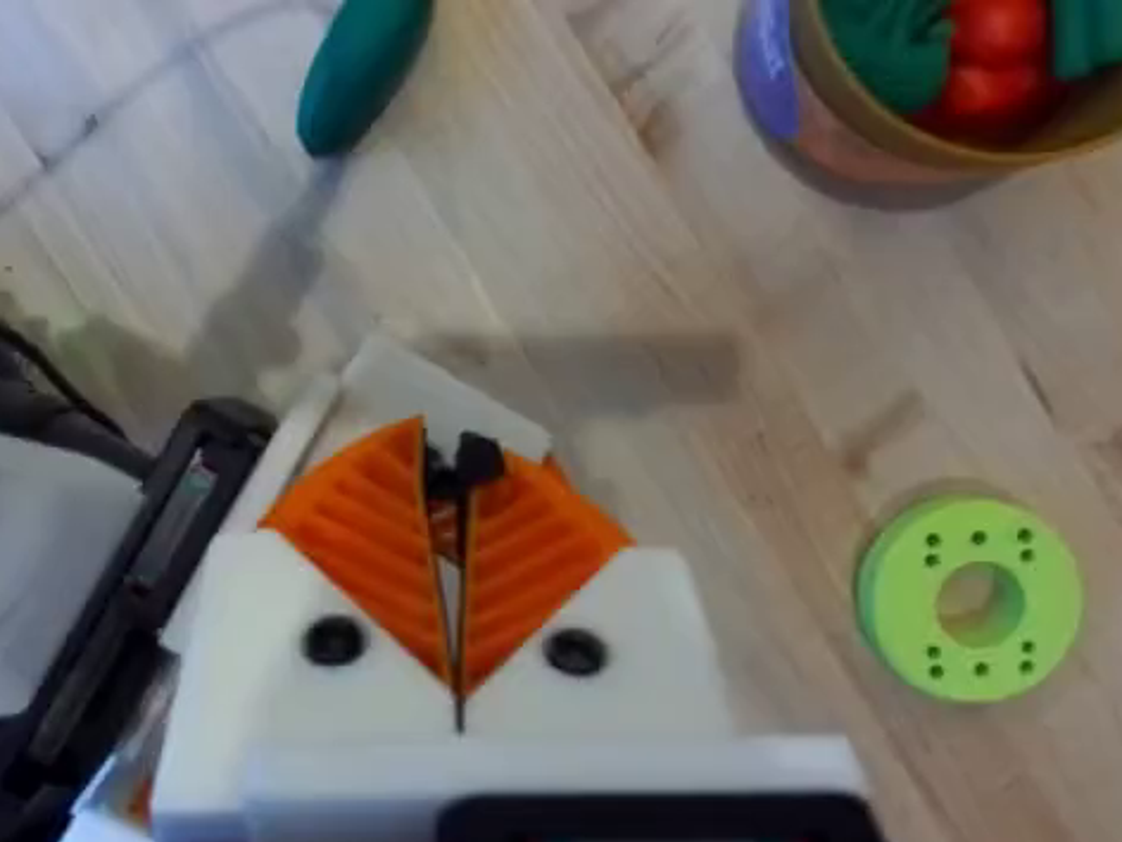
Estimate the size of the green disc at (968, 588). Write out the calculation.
Physical span ≈ 8.7 cm
Edge pixels: (968, 498), (968, 700)
Span in the image = 700 − 498 = 202 px
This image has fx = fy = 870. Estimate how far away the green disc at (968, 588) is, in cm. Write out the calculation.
Depth = focal length × physical span / span in the image = 870 × 8.7 / 202 = 37.5 cm
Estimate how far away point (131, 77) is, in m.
0.382
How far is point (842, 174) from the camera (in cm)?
37.7
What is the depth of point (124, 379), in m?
0.390
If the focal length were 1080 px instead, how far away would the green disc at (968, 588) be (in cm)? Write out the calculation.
Depth = focal length × physical span / span in the image = 1080 × 8.7 / 202 = 46.5 cm
